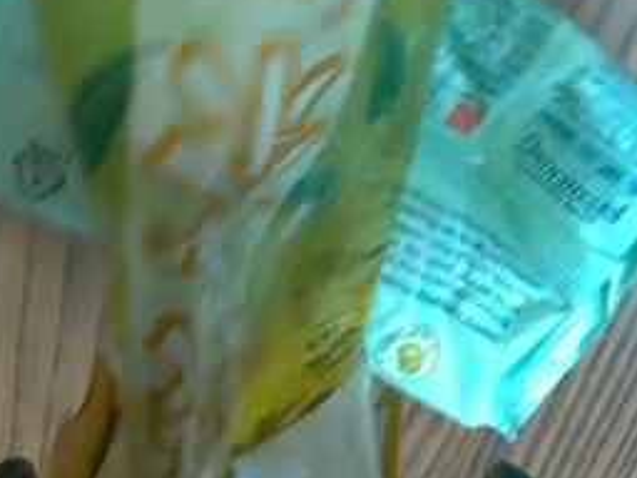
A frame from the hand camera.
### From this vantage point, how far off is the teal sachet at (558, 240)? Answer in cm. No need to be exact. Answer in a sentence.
The distance from the camera to the teal sachet at (558, 240) is 13 cm.

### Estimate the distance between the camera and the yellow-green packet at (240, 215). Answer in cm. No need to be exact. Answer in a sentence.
The distance from the camera to the yellow-green packet at (240, 215) comes out to 8 cm.

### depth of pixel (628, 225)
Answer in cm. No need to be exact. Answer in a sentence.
Along the camera's viewing axis, pixel (628, 225) is 13 cm out.

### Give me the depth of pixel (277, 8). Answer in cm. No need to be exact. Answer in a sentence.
By my estimate, pixel (277, 8) is 8 cm from the camera.

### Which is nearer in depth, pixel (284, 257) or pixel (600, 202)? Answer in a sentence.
Comparing how far pixel (284, 257) and pixel (600, 202) are from the camera, the nearer is pixel (284, 257).

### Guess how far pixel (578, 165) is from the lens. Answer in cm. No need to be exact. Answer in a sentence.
From the viewpoint of this photo, pixel (578, 165) is 12 cm away.

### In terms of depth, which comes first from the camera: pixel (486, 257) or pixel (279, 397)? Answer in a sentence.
Checking pixel (486, 257) against pixel (279, 397), the one with less depth is pixel (279, 397).

